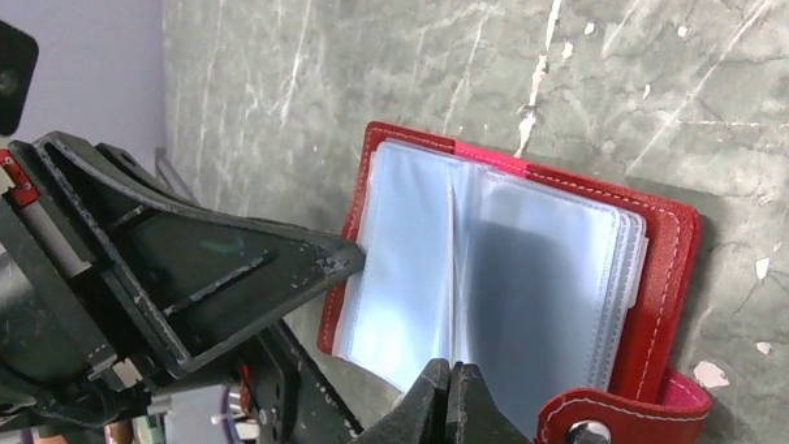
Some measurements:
Please report the left/right offset of the card holder near (649, 401) from the gripper. I need it in cm. Roughly is fine. Digits only. Use signs: + is right. -> +5
Give the depth of the card holder near (649, 401) relative to the camera. I need it in cm. Roughly is fine. Digits only. -> 14
